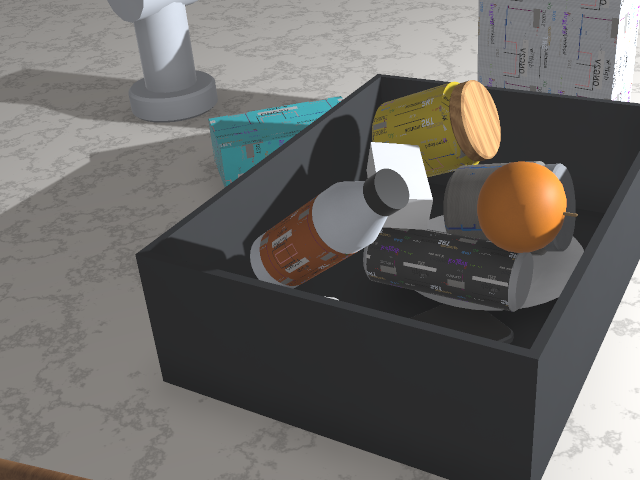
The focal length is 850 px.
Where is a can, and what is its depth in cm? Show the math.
Position in the image: (450, 267)
Endpoints: (441, 295), (454, 234)
Size in the image = sqrt((454 - 441)**2 + (295 - 234)**2) = 62 px
Physical size ~ 5.1 cm
Depth = focal length * physical size / size in the image = 850 * 5.1 / 62 = 69.9 cm
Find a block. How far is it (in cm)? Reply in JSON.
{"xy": [414, 177], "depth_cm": 72.6}
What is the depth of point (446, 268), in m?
0.684
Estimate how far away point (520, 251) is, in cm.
65.1
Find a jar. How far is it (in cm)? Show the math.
Position in the image: (443, 125)
Endpoints: (397, 143), (497, 112)
Size in the image = sqrt((497 - 397)**2 + (143 - 112)**2) = 105 px
Physical size ~ 10.2 cm
Depth = focal length * physical size / size in the image = 850 * 10.2 / 105 = 82.6 cm
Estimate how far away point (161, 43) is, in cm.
113.0
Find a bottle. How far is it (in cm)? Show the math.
Position in the image: (328, 229)
Endpoints: (311, 200), (348, 255)
Size in the image = sqrt((348 - 311)**2 + (255 - 200)**2) = 66 px
Physical size ~ 4.7 cm
Depth = focal length * physical size / size in the image = 850 * 4.7 / 66 = 60.5 cm
